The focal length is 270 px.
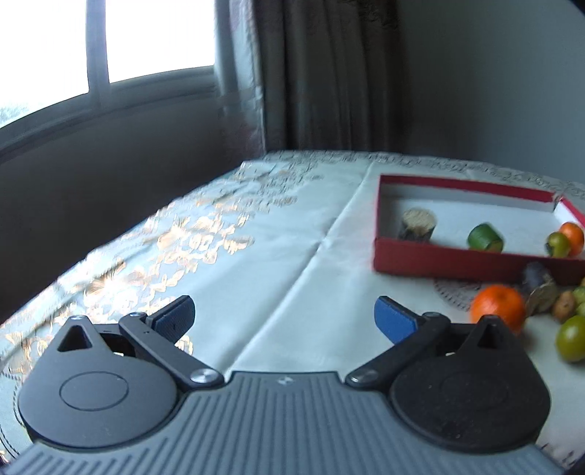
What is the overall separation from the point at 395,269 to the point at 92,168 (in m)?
0.779

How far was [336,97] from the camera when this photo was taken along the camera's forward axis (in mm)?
825

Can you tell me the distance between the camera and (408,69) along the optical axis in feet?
3.391

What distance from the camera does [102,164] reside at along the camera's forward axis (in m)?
0.630

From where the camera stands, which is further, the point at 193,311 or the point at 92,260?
the point at 92,260

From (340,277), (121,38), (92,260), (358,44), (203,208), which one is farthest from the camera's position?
(358,44)

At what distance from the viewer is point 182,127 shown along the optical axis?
29.22 inches

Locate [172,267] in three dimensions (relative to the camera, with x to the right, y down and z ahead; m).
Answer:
(-0.119, 0.037, 0.267)

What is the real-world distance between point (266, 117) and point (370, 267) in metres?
0.592

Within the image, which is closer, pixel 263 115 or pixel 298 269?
pixel 298 269

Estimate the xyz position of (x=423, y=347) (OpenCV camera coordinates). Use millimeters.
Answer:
(43, 36, 72)

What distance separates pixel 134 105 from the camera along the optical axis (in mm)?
634

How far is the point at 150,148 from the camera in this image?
70.4cm

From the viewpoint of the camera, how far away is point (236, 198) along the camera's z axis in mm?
425

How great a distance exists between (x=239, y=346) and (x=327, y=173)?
0.382 metres

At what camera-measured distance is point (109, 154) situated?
634mm

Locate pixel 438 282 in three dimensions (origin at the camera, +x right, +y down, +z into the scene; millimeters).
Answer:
(133, 43, 206)

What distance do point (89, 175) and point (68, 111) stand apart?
0.673ft

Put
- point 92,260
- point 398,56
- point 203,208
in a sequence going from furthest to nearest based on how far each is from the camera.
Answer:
1. point 398,56
2. point 203,208
3. point 92,260

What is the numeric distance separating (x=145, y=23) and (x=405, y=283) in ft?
3.089

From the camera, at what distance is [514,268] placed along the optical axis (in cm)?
17.1

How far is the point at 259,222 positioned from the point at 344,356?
21.6cm
